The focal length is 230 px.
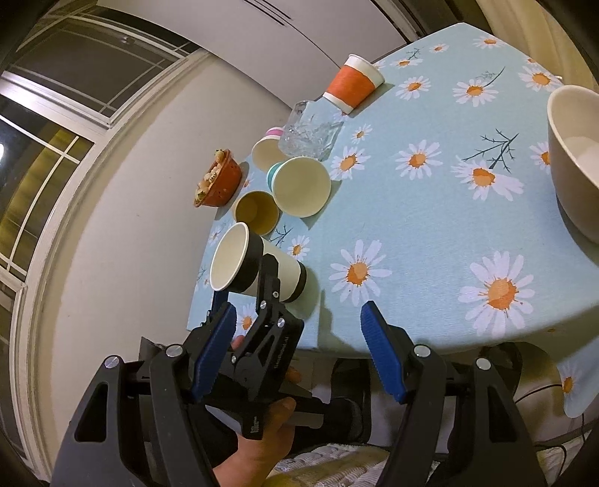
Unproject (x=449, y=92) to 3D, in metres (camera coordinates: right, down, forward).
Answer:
(0.188, -0.193, 0.186)

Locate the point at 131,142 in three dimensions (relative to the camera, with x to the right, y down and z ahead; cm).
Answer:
(-68.8, -44.2, 69.6)

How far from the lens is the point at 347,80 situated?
0.275 m

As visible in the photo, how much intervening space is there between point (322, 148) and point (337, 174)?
72 millimetres

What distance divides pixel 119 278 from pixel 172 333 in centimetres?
26.6

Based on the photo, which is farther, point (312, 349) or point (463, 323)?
point (312, 349)

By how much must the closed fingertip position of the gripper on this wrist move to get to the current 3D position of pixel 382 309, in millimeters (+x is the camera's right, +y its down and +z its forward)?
(70, 14, 48)

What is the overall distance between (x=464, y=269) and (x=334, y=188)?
0.191m

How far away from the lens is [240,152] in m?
1.126

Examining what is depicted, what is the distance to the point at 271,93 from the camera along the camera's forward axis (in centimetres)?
140.4

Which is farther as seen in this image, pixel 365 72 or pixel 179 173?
pixel 179 173

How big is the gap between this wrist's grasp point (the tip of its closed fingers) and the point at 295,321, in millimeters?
31

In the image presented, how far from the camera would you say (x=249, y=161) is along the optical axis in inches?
24.01

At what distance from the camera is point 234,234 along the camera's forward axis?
238 mm

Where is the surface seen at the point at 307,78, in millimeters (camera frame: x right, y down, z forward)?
(78, -1178, 1272)

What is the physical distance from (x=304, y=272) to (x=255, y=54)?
5.231 ft

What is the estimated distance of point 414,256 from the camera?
172 millimetres

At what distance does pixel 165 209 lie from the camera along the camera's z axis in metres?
0.782

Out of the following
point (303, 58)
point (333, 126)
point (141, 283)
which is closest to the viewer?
point (333, 126)

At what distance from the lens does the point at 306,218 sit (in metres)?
0.307

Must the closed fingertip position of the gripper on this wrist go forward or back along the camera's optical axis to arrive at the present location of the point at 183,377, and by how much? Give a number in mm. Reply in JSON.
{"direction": "back", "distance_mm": 64}

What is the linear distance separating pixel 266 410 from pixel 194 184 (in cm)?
94.4

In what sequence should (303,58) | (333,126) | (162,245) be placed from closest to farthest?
(333,126) → (162,245) → (303,58)

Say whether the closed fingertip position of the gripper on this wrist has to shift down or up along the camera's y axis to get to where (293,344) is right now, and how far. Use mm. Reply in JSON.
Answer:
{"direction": "down", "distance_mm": 32}

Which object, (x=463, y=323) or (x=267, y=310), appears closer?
(x=463, y=323)

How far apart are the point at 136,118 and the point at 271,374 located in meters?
1.106

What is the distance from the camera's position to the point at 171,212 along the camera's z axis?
799 mm
